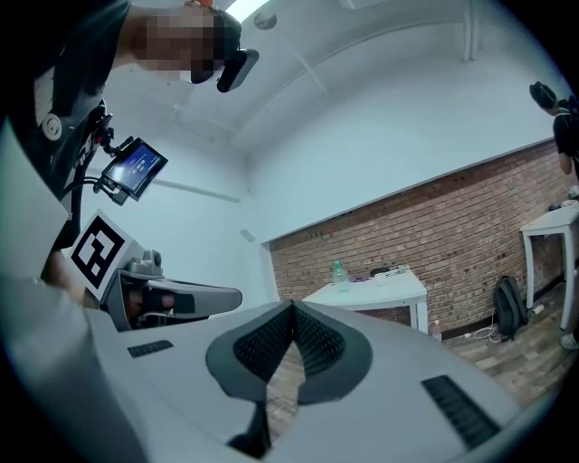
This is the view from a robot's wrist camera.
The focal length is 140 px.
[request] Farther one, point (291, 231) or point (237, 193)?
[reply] Point (237, 193)
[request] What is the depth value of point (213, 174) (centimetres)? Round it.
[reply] Approx. 171 cm
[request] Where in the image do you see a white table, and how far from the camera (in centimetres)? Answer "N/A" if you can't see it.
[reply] (371, 290), 81 cm
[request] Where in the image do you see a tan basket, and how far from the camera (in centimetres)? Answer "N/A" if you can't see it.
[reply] N/A
